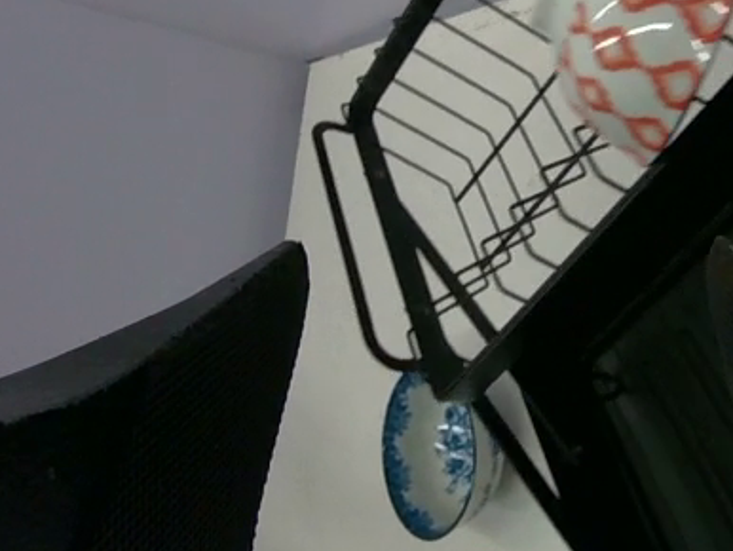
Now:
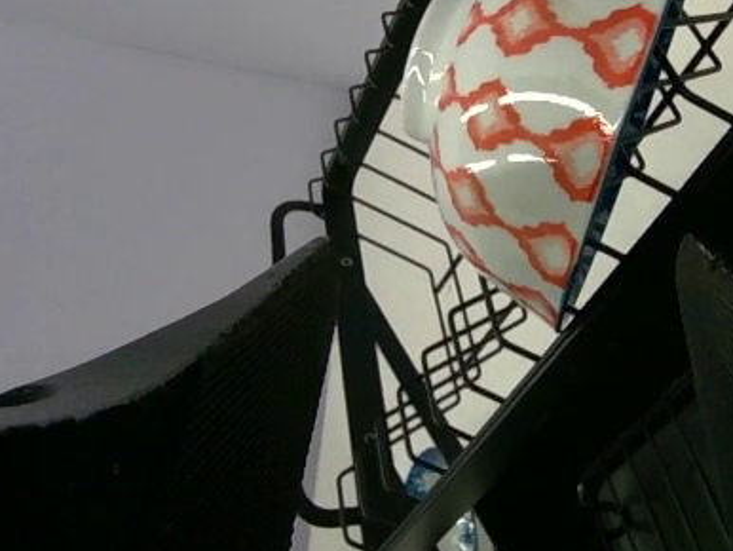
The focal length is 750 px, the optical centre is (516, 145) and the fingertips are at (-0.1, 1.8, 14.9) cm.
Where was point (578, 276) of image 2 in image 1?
[688, 106]
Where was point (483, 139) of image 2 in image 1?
[633, 4]
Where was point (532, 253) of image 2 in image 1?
[661, 87]
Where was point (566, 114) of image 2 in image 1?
out of view
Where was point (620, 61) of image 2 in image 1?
out of view
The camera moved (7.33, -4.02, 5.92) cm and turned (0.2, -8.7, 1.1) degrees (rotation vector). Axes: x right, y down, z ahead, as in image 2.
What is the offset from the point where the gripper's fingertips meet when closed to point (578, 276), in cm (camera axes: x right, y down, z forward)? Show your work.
In image 1: (688, 106)
Lens distortion: small
With the camera's turn undone = (688, 106) rotated by (-0.2, 8.7, -1.1) degrees = (812, 102)
Disparity in x = 812 − 578 = 234 px
Pixels from centre = 812 − 516 = 296 px
Depth = (focal length × move right − pixels from centre × move ahead) ÷ disparity = (750 × 7.33 − 296 × 5.92) ÷ 234 = (5497.5 − 1752.32) ÷ 234 = 3745.18 ÷ 234 = 16.0 cm
Right of the camera = (x − centre x) × depth ÷ focal length = (578 − 516) × 16.0 ÷ 750 = 1.3 cm
Down from the camera = (y − centre y) × depth ÷ focal length = (276 − 145) × 16.0 ÷ 750 = 2.8 cm
Offset = (right, down, depth) − fingertips = (1.3, 2.8, 16.0) − (-0.1, 1.8, 14.9) = (1.4, 1.0, 1.1) cm
Would the fingertips close on that exact spot? maybe
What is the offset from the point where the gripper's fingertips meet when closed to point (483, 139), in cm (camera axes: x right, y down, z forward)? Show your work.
In image 1: (633, 4)
Lens distortion: small
With the camera's turn undone = (633, 4) rotated by (-0.2, 8.7, -1.1) degrees = (750, -2)
Disparity in x = 750 − 483 = 267 px
Pixels from centre = 750 − 516 = 234 px
Depth = (focal length × move right − pixels from centre × move ahead) ÷ disparity = (750 × 7.33 − 234 × 5.92) ÷ 267 = (5497.5 − 1385.28) ÷ 267 = 4112.22 ÷ 267 = 15.4 cm
Right of the camera = (x − centre x) × depth ÷ focal length = (483 − 516) × 15.4 ÷ 750 = -0.7 cm
Down from the camera = (y − centre y) × depth ÷ focal length = (139 − 145) × 15.4 ÷ 750 = -0.1 cm
Offset = (right, down, depth) − fingertips = (-0.7, -0.1, 15.4) − (-0.1, 1.8, 14.9) = (-0.6, -1.9, 0.5) cm
Would the fingertips close on that exact spot? no
